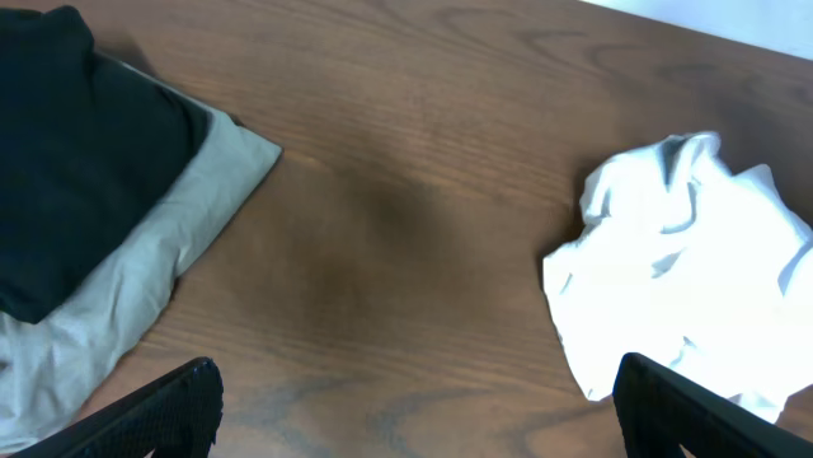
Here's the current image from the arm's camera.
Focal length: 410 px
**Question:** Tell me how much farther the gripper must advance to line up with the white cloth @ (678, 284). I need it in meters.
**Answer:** The white cloth @ (678, 284): 0.22 meters.

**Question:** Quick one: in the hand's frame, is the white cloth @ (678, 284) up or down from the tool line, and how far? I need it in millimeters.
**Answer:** Go 119 millimeters down.

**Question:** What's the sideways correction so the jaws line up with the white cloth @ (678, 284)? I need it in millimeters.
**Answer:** Roughly 224 millimeters to the right.

